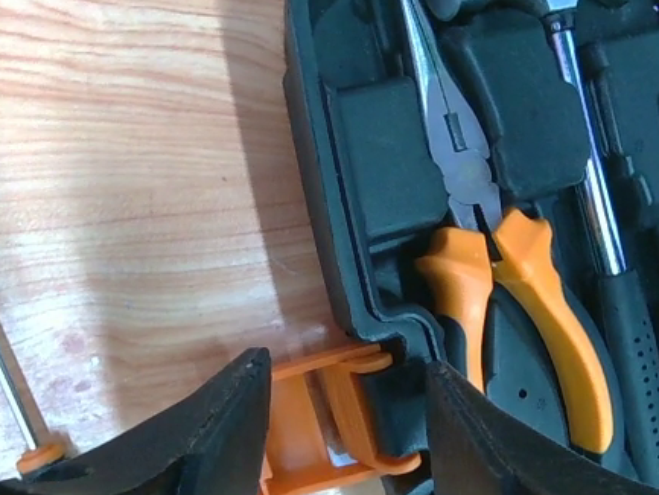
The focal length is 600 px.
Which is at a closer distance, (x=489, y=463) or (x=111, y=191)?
(x=489, y=463)

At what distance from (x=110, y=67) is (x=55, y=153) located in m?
0.027

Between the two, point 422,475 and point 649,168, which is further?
point 649,168

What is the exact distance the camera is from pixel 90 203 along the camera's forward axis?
160 mm

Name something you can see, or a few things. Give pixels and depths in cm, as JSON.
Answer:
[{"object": "orange latch", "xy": [302, 434], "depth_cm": 16.6}, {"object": "black-handled hammer", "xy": [568, 15], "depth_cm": 17.6}]

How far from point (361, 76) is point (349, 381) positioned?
8.6 centimetres

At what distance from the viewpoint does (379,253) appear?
15.6 centimetres

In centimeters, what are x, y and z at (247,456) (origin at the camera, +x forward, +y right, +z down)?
(11.6, -1.6, 4.2)

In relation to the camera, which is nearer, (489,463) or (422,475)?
(489,463)

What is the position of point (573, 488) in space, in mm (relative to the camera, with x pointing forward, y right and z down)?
(67, 29, 28)

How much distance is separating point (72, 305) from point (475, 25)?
0.435ft

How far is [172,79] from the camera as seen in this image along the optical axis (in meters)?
0.168

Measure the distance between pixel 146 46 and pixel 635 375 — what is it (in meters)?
0.173

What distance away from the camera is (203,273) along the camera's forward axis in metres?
0.167

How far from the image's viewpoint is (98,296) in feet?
0.520

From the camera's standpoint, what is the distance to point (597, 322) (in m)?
0.184

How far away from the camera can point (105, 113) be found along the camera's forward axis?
16.2cm

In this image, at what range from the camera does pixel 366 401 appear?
0.151 meters
